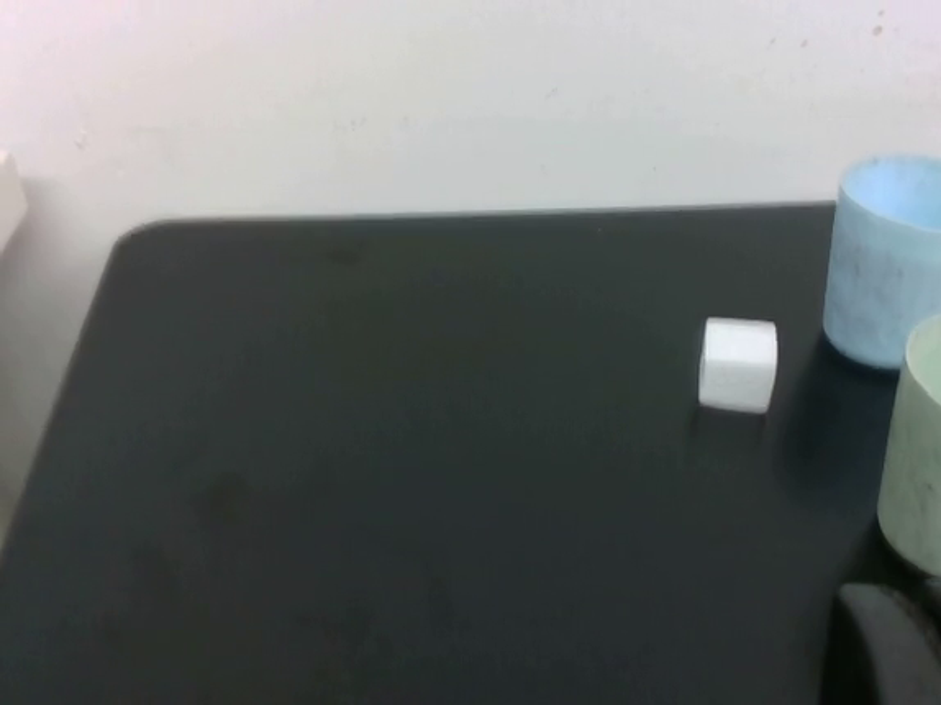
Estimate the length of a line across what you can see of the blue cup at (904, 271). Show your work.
Physical span ≈ 10.9 cm
Opposite edges: (875, 369), (938, 159)
Span in the image = √((938 − 875)² + (369 − 159)²) = 219 px
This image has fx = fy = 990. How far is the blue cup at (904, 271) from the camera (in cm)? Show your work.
Depth = focal length × physical span ÷ span in the image = 990 × 10.9 ÷ 219 = 49.3 cm
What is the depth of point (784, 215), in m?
0.648
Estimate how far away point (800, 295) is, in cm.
57.1
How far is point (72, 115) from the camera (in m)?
0.569
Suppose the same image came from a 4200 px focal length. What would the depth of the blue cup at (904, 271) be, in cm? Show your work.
Depth = focal length × physical span ÷ span in the image = 4200 × 10.9 ÷ 219 = 209.0 cm
